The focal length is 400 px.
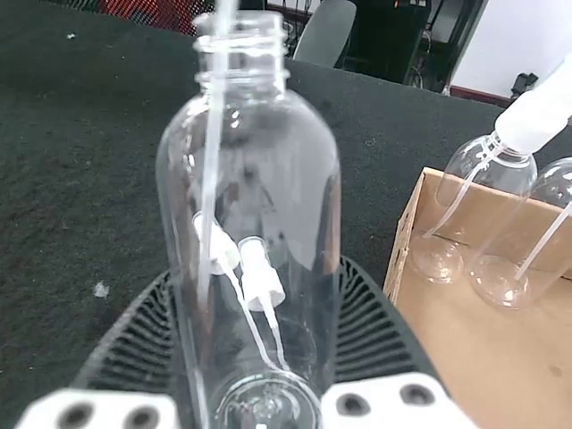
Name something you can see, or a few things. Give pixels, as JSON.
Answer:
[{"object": "bottle", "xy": [250, 179]}]

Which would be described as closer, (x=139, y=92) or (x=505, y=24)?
(x=139, y=92)

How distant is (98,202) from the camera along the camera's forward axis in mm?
263

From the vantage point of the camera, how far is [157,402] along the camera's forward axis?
0.250ft

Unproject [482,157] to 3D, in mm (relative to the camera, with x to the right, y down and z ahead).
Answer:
(103, -27, 208)

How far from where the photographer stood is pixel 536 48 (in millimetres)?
1126

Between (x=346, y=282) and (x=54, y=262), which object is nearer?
(x=346, y=282)

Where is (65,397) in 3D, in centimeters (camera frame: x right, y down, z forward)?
(-4.0, 3.5, 7.6)

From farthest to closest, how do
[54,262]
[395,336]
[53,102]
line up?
[53,102], [54,262], [395,336]

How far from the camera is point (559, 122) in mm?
163

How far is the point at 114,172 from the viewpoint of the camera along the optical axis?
28.1 cm

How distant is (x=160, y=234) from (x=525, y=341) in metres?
0.222

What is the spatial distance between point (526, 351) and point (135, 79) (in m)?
0.352

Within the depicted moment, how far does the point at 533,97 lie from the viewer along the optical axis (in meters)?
0.166

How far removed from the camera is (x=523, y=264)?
0.251 metres

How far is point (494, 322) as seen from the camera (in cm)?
23.5

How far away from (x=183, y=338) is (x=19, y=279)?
17.0cm

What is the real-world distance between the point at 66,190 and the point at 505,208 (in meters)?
0.271
